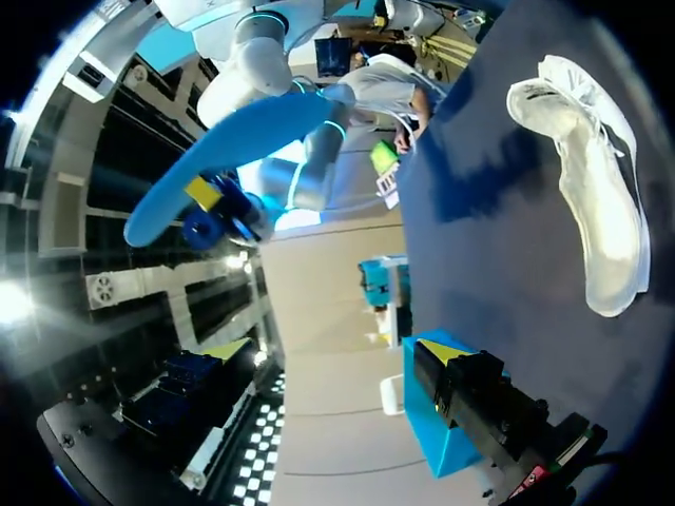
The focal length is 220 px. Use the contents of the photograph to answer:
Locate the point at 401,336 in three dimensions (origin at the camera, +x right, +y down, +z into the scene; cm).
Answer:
(57.7, 69.3, 182.6)

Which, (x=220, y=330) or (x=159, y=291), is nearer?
(x=159, y=291)

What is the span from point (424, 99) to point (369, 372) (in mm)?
2648

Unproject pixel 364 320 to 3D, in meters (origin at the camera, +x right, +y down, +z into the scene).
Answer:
(0.334, 0.735, 2.529)

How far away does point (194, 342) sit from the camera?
4159 mm

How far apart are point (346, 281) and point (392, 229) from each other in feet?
2.483

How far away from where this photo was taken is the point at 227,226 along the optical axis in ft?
0.944

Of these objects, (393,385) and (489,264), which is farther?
(393,385)

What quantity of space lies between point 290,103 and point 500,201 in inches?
15.39

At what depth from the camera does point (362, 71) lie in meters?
0.751

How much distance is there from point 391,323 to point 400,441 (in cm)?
126.2

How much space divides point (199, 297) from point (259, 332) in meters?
2.639

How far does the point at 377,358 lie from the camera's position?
252.7 centimetres

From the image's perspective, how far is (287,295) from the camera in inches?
96.11

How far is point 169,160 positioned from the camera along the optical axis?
12.420 feet

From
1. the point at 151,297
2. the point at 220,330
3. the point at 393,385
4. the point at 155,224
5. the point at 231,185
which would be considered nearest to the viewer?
the point at 155,224

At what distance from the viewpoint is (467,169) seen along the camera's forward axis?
41.3 cm

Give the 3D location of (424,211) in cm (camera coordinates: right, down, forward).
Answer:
(30.5, -16.1, 71.3)

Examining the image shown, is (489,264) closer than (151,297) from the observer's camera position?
Yes

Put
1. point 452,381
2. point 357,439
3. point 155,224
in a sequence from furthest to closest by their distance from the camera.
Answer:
point 357,439, point 155,224, point 452,381

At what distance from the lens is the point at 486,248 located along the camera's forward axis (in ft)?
1.302

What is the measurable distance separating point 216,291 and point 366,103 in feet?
19.250

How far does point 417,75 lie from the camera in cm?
69.6
